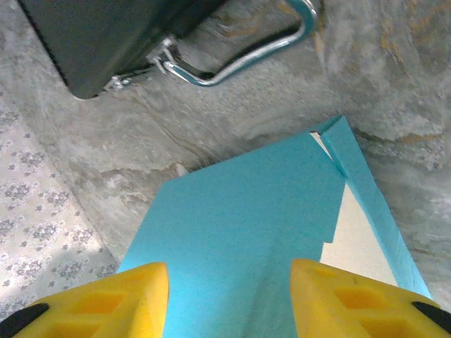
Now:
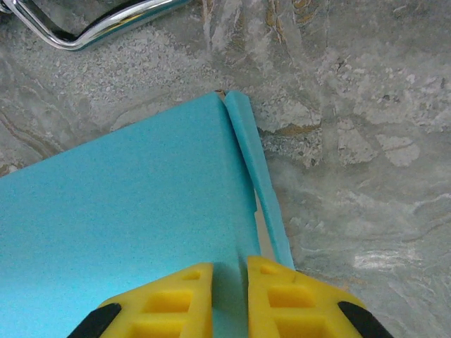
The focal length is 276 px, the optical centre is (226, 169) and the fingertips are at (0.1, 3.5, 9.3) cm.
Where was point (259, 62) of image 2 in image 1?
[375, 81]
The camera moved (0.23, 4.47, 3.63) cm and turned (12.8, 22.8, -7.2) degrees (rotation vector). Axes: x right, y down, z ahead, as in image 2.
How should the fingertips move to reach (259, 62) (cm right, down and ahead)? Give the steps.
In image 1: (375, 81)
Lens distortion: small
With the camera's turn undone = (375, 81) rotated by (-12.8, -22.8, 7.2) degrees = (255, 162)
Parallax in y = 162 − 62 = 100 px
Pixels from centre = 162 − 169 = -7 px
Depth = (focal length × move down − pixels from centre × move ahead) / parallax = (276 × 4.47 − (-7) × 3.63) / 100 = (1233.72 − (-25.41)) / 100 = 1259.13 / 100 = 12.6 cm
Right of the camera = (x − centre x) × depth / focal length = (259 − 226) × 12.6 / 276 = 1.5 cm
Down from the camera = (y − centre y) × depth / focal length = (62 − 169) × 12.6 / 276 = -4.9 cm
Offset = (right, down, depth) − fingertips = (1.5, -4.9, 12.6) − (0.1, 3.5, 9.3) = (1.4, -8.4, 3.3) cm
Between the fingers? no
